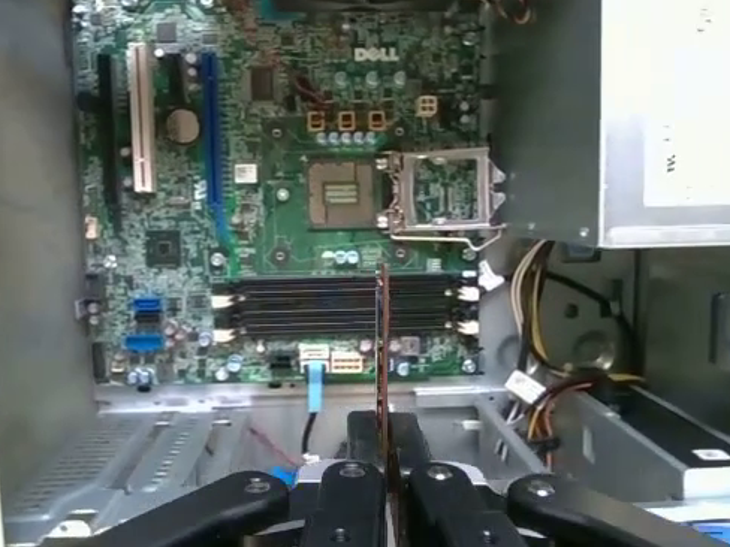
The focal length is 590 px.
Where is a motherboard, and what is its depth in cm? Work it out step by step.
Pixel: (271, 154)
Edges: (83, 187), (494, 179)
Size in pixels = sqrt((494 - 83)**2 + (187 - 179)**2) = 411 px
Real size ~ 24.8 cm
Depth = focal length * real size / size in pixels = 590 * 24.8 / 411 = 35.6 cm
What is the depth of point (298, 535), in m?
0.107
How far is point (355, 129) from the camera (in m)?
0.362
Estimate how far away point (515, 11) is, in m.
0.306
